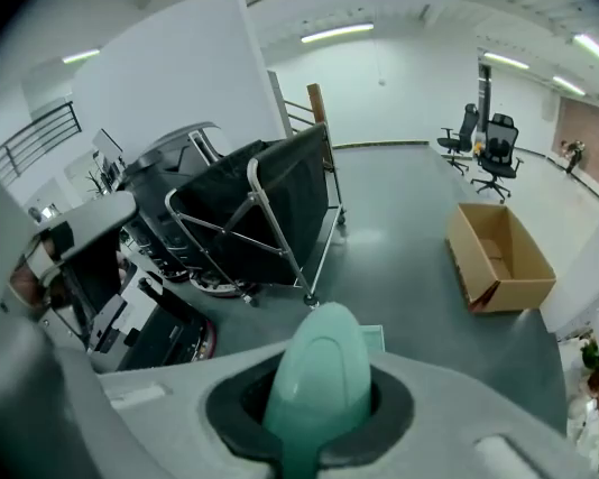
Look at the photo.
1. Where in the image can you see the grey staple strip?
not in this picture
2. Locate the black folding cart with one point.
(x=258, y=219)
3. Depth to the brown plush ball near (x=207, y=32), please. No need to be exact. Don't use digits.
can't see any brown plush ball
